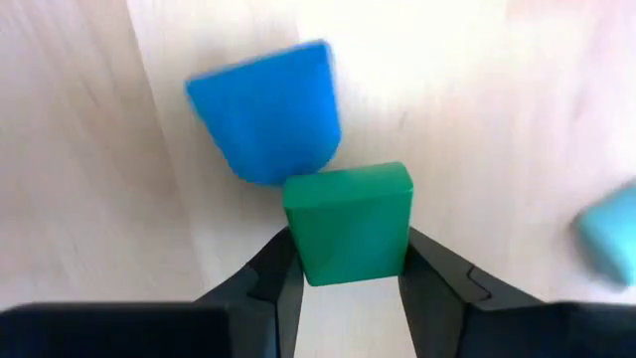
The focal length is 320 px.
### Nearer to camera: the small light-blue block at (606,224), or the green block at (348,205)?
green block

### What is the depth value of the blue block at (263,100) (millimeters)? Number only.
89

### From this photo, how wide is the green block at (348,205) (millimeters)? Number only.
29

